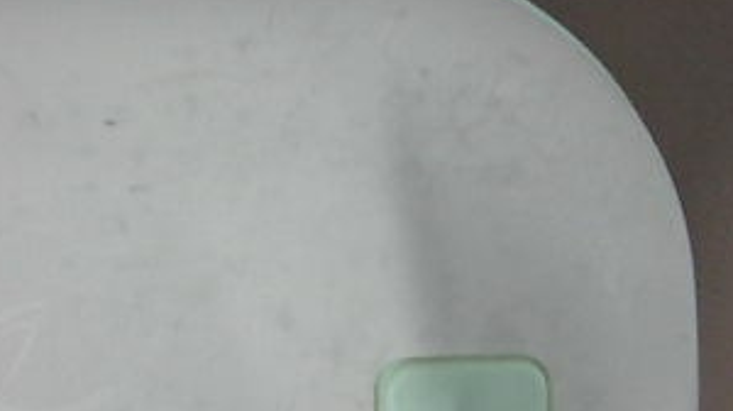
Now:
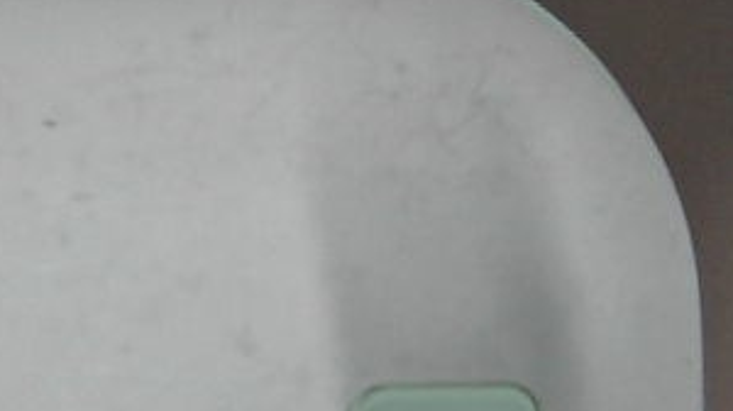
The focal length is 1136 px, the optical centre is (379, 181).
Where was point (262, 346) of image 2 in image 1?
[300, 322]
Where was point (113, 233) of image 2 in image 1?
[166, 221]
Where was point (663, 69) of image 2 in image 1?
[665, 74]
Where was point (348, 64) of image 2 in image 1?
[376, 69]
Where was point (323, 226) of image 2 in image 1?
[355, 214]
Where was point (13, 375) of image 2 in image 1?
[76, 349]
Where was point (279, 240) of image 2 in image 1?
[315, 227]
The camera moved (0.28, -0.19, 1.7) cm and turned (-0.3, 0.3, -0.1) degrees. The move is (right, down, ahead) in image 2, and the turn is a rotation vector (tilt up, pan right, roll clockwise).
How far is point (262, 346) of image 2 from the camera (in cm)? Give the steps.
Same point in image 1: (300, 322)
Lens distortion: small
Without the rotation = (300, 322) rotated by (0.3, -0.3, 0.1) degrees = (294, 316)
Shift in x = 294 - 262 = 32 px
Pixels from centre = 294 - 379 = -85 px
Depth = (focal length * move right - pixels from centre * move ahead) / shift = (1136 * 0.28 - (-85) * 1.7) / 32 = (318.08 - (-144.5)) / 32 = 462.58 / 32 = 14.5 cm
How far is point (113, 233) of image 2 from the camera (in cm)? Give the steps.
Same point in image 1: (166, 221)
Lens distortion: small
Without the rotation = (166, 221) rotated by (0.3, -0.3, 0.1) degrees = (160, 215)
Shift in x = 160 - 113 = 47 px
Pixels from centre = 160 - 379 = -219 px
Depth = (focal length * move right - pixels from centre * move ahead) / shift = (1136 * 0.28 - (-219) * 1.7) / 47 = (318.08 - (-372.3)) / 47 = 690.38 / 47 = 14.7 cm
